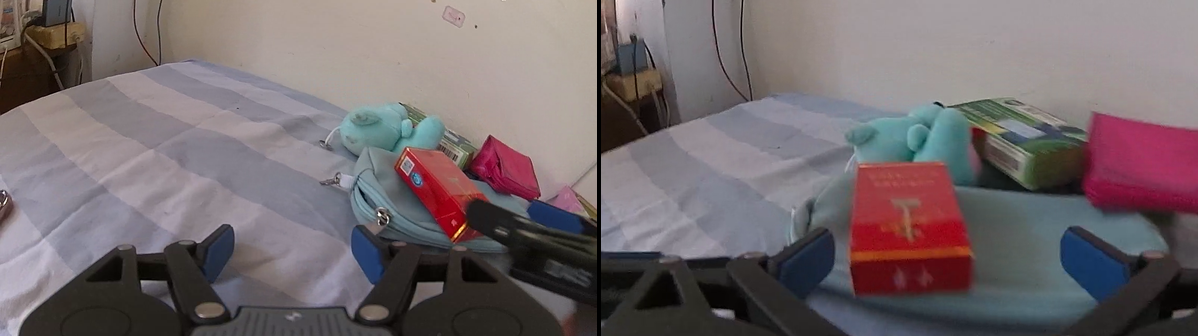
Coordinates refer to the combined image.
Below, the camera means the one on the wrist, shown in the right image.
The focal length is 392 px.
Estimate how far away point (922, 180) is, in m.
0.224
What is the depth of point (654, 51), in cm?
54.2
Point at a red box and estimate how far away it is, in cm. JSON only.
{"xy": [909, 230], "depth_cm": 18.4}
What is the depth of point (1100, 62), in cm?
36.0
